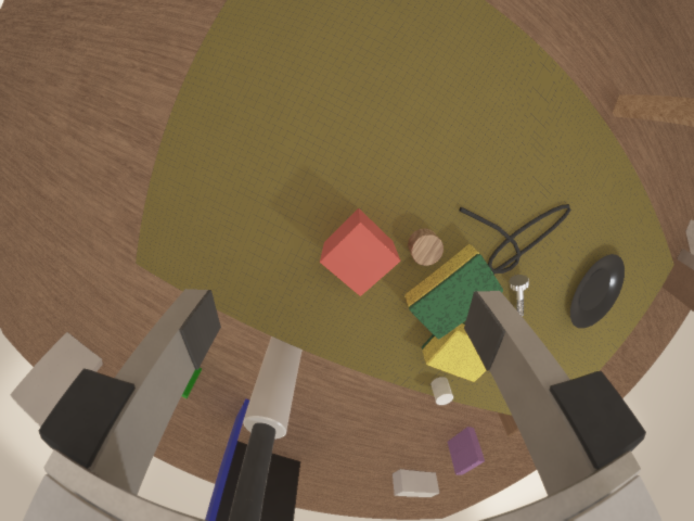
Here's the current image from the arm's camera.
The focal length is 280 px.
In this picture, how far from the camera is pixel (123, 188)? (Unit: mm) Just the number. 1169
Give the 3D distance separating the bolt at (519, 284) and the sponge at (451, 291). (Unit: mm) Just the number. 109
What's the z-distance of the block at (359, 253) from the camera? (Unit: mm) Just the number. 275
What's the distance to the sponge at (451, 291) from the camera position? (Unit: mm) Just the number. 319
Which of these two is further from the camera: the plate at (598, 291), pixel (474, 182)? plate at (598, 291)
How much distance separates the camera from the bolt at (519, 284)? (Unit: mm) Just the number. 328
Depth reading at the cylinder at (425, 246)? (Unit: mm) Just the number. 308
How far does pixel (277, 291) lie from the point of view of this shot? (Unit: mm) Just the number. 361
